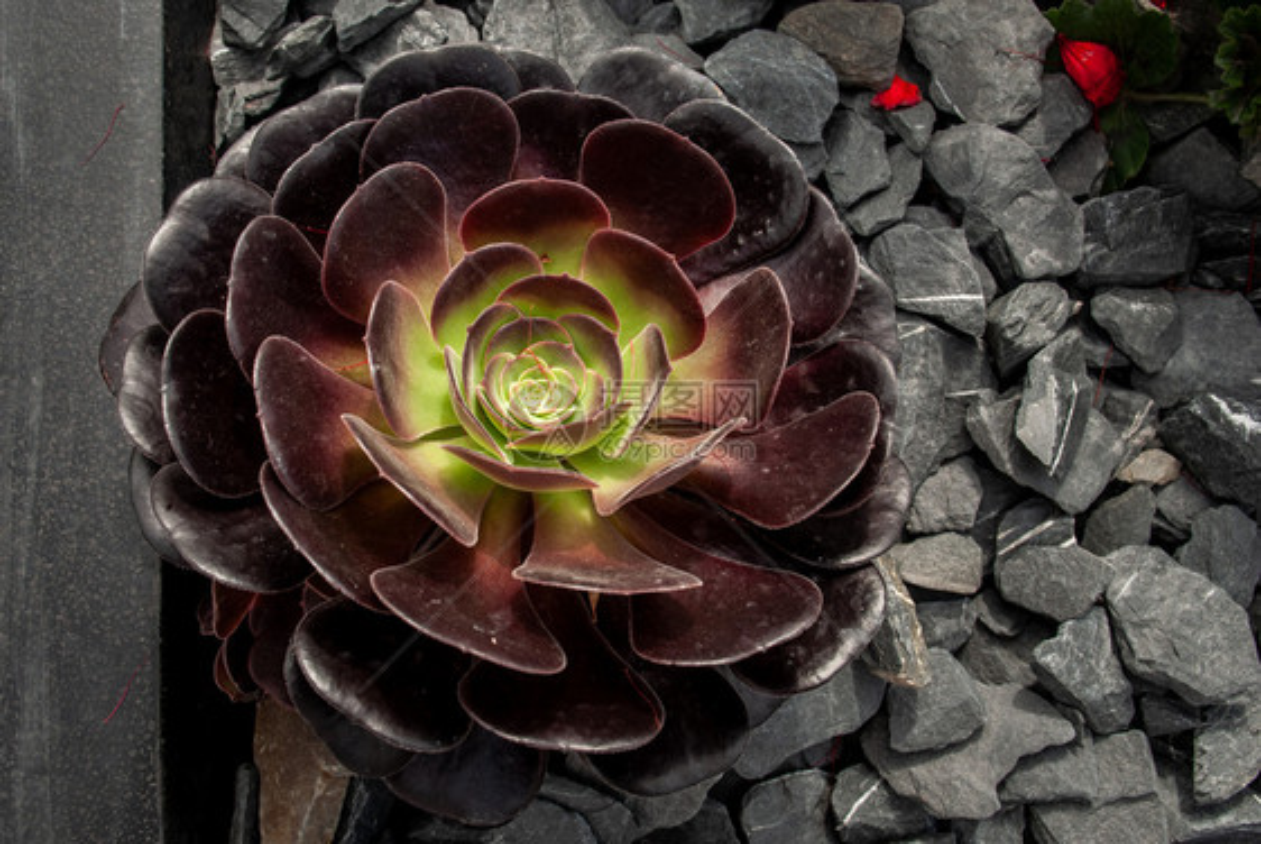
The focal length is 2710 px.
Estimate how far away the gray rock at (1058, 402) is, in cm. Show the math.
Edge pixels: (1077, 328), (1044, 471)
Physical span ≈ 3.8 cm
Span in the image = √((1077 - 1044)² + (471 - 328)²) = 147 px
Depth = focal length × physical span / span in the image = 2710 × 3.8 / 147 = 70.1 cm
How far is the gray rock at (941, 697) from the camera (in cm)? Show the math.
Edge pixels: (934, 647), (934, 751)
Physical span ≈ 2.6 cm
Span in the image = 751 - 647 = 104 px
Depth = focal length × physical span / span in the image = 2710 × 2.6 / 104 = 67.8 cm
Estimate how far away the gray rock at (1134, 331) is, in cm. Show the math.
Edge pixels: (1089, 315), (1180, 315)
Physical span ≈ 2.4 cm
Span in the image = 1180 - 1089 = 91 px
Depth = focal length × physical span / span in the image = 2710 × 2.4 / 91 = 71.5 cm
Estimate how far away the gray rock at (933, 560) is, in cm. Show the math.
Edge pixels: (890, 555), (985, 567)
Physical span ≈ 2.4 cm
Span in the image = √((985 - 890)² + (567 - 555)²) = 96 px
Depth = focal length × physical span / span in the image = 2710 × 2.4 / 96 = 67.8 cm
